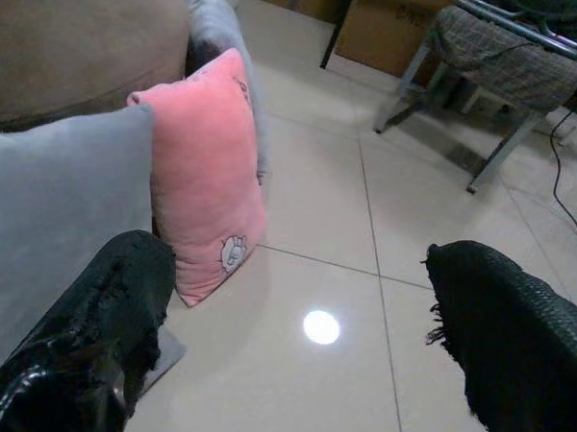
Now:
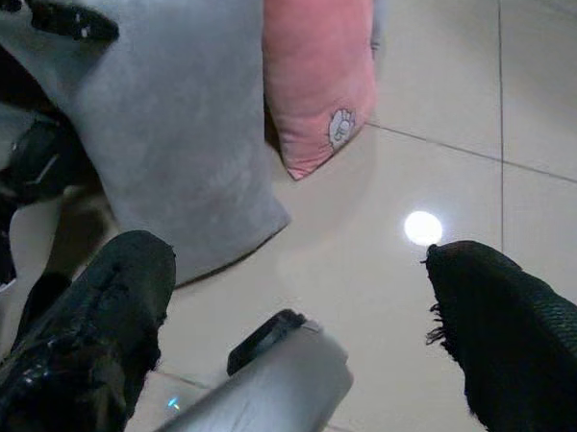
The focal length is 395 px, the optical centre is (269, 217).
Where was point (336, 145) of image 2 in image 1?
[229, 269]
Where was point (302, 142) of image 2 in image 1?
[195, 269]
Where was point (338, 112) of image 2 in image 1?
[230, 239]
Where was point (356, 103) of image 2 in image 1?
[247, 229]
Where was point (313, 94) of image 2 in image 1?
[205, 224]
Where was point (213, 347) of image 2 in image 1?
out of view
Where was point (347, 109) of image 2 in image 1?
[238, 236]
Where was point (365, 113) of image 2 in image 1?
[256, 237]
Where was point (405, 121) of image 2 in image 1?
[293, 242]
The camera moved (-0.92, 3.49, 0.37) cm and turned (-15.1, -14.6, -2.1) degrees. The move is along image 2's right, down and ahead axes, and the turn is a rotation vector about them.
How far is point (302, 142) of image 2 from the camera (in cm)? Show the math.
Same point in image 1: (195, 269)
Lens distortion: small
Corrected for the turn = (195, 269) rotated by (15.1, 14.6, 2.1) degrees = (297, 163)
Shift in y = 163 − 142 = 21 px
Pixels from centre = 163 − 217 = -54 px
Depth = (focal length × move down − pixels from centre × move ahead) / shift = (395 × 3.49 − (-54) × 0.37) / 21 = (1378.55 − (-19.98)) / 21 = 1398.53 / 21 = 66.6 cm
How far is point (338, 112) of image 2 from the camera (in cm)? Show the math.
Same point in image 1: (230, 239)
Lens distortion: small
Corrected for the turn = (230, 239) rotated by (15.1, 14.6, 2.1) degrees = (333, 133)
Shift in y = 133 − 112 = 21 px
Pixels from centre = 133 − 217 = -84 px
Depth = (focal length × move down − pixels from centre × move ahead) / shift = (395 × 3.49 − (-84) × 0.37) / 21 = (1378.55 − (-31.08)) / 21 = 1409.63 / 21 = 67.1 cm
